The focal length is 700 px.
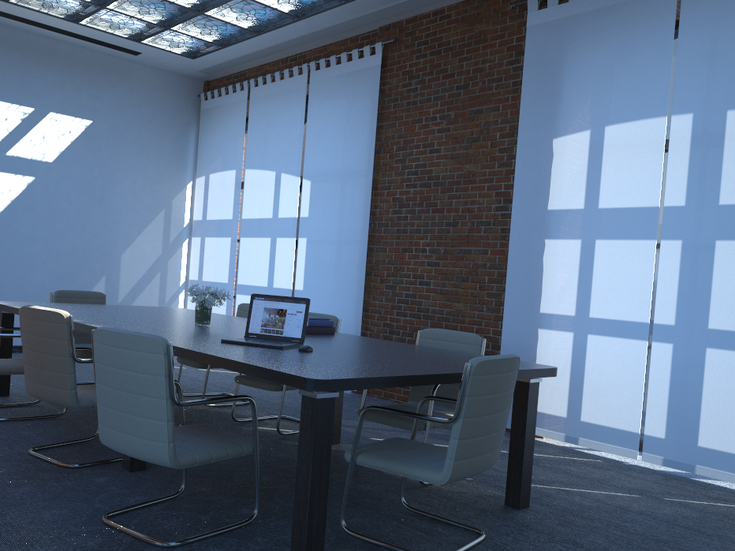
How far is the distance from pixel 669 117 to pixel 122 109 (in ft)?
22.9

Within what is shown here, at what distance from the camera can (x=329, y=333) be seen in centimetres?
510

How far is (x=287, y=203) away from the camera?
8602mm

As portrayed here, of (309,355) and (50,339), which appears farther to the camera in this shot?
(50,339)

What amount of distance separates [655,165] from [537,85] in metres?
1.34

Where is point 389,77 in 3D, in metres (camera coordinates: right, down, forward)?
(0.24, -2.11, 7.54)

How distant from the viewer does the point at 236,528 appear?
3228 millimetres

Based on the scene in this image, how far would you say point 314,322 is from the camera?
4.98 meters

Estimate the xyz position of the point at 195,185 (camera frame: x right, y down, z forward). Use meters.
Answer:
(-2.55, -1.33, 10.37)

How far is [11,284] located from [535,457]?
6.79 meters

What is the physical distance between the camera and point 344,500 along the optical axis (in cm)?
328

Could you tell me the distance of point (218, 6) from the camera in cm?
748

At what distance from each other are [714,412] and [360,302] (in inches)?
146

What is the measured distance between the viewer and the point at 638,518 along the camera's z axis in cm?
391

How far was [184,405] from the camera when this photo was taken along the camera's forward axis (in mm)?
2933

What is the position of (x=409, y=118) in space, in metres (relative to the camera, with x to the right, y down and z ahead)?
(0.43, -1.62, 7.29)

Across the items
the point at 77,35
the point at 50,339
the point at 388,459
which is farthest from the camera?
the point at 77,35

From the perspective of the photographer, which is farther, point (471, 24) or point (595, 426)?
point (471, 24)

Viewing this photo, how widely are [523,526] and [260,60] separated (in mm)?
7280

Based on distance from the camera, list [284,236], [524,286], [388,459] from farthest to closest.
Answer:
1. [284,236]
2. [524,286]
3. [388,459]

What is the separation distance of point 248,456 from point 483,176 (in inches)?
136

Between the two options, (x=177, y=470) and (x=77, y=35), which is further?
(x=77, y=35)

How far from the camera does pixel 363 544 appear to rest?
3184 mm
